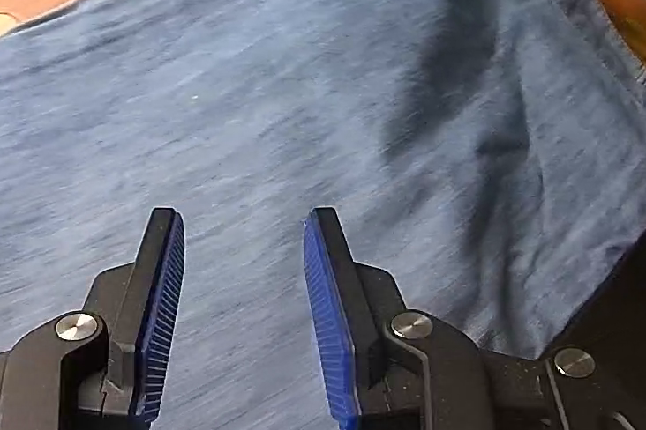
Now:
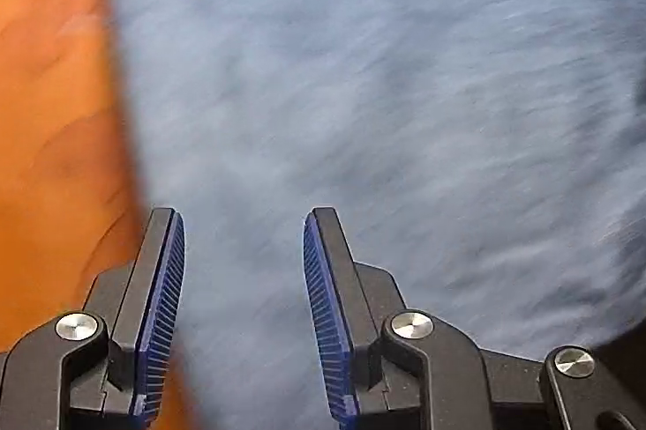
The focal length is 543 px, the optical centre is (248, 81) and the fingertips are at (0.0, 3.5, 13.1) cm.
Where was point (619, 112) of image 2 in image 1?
[357, 186]
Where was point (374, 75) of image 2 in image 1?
out of view
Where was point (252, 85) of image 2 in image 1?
out of view
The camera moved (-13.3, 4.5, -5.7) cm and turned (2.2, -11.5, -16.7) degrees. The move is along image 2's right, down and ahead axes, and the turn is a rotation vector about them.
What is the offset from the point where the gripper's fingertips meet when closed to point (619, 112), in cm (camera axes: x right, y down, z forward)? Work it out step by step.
In image 1: (357, 186)
Lens distortion: too large to triangulate
Depth ≈ 24.4 cm
Right of the camera ≈ 20.1 cm
Down from the camera ≈ 1.7 cm
From the fingertips = (right, down, depth) − fingertips = (20.1, 1.7, 24.4) − (0.0, 3.5, 13.1) = (20.1, -1.8, 11.3) cm
Between the fingers? no
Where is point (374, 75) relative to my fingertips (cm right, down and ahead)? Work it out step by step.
In image 1: out of view, so can't triangulate
Depth ≈ 23.6 cm
Right of the camera = (x − centre x) × depth / focal length = (374 − 248) × 23.6 / 543 = 5.5 cm
Down from the camera = (y − centre y) × depth / focal length = (75 − 81) × 23.6 / 543 = -0.3 cm
From the fingertips = (right, down, depth) − fingertips = (5.5, -0.3, 23.6) − (0.0, 3.5, 13.1) = (5.5, -3.8, 10.5) cm
Between the fingers? no
